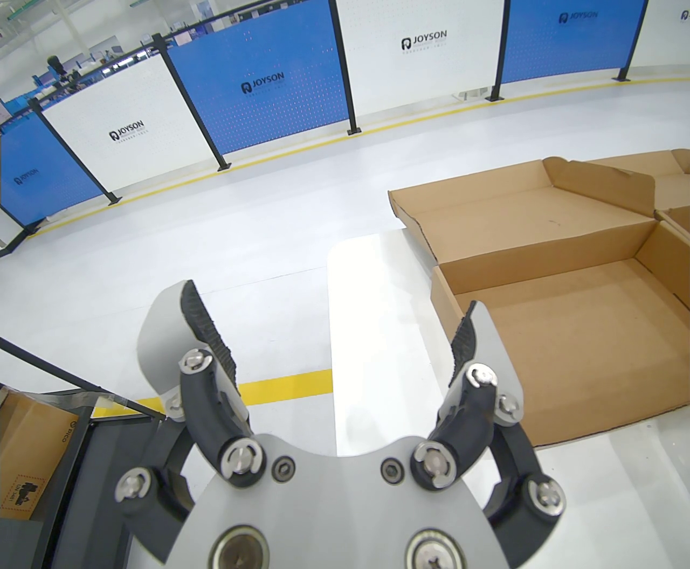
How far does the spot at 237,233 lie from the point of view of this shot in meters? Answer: 1.90 metres.
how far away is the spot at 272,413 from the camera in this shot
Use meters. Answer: 1.04 metres.
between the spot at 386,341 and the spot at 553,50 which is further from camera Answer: The spot at 553,50.
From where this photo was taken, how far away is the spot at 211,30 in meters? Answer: 2.02 metres.
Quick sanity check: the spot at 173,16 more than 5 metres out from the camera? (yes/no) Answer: No.
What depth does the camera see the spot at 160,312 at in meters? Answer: 0.10 metres.
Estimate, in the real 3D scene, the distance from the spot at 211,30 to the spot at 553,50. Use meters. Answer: 3.29 metres.
